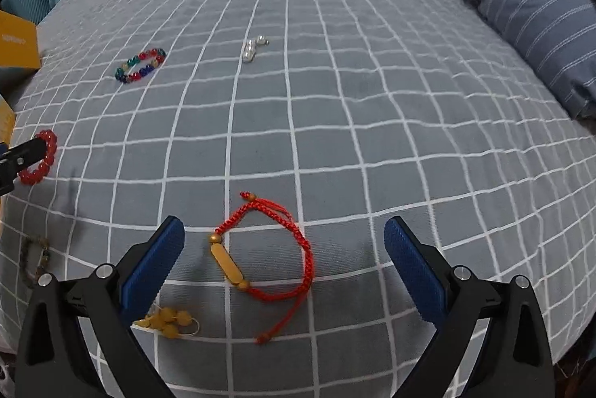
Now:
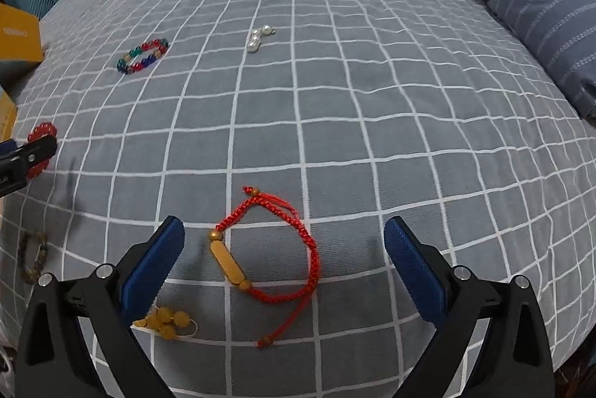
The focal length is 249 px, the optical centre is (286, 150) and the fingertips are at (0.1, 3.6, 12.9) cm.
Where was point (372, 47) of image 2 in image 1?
[362, 55]
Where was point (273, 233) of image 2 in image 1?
[269, 236]
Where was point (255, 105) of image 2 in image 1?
[251, 114]
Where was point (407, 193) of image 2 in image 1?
[396, 197]
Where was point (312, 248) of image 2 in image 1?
[306, 249]
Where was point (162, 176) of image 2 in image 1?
[163, 183]
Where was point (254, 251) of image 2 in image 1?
[252, 252]
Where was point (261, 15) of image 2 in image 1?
[255, 25]
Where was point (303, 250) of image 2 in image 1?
[297, 251]
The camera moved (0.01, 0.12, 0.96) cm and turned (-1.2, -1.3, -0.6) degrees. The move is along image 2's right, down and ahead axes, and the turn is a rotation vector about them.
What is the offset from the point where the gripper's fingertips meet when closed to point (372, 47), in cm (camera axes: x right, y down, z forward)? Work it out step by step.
In image 1: (362, 55)
Lens distortion: too large to triangulate
Estimated depth ≈ 23.9 cm
Right of the camera ≈ 9.1 cm
Down from the camera ≈ -11.0 cm
Offset = (right, down, depth) − fingertips = (9.1, -11.0, 23.9) − (0.1, 3.6, 12.9) = (9.0, -14.6, 11.0) cm
Between the fingers? no
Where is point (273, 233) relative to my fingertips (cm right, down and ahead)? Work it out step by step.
In image 1: (269, 236)
Lens distortion: small
With the camera's turn undone = (269, 236) rotated by (1.2, 1.3, 0.6) degrees = (274, 230)
Disparity in y = 230 − 233 = -3 px, too small to triangulate
Estimated depth ≈ 14.2 cm
Right of the camera ≈ -0.8 cm
Down from the camera ≈ 4.9 cm
Offset = (right, down, depth) − fingertips = (-0.8, 4.9, 14.2) − (0.1, 3.6, 12.9) = (-0.9, 1.3, 1.3) cm
Between the fingers? maybe
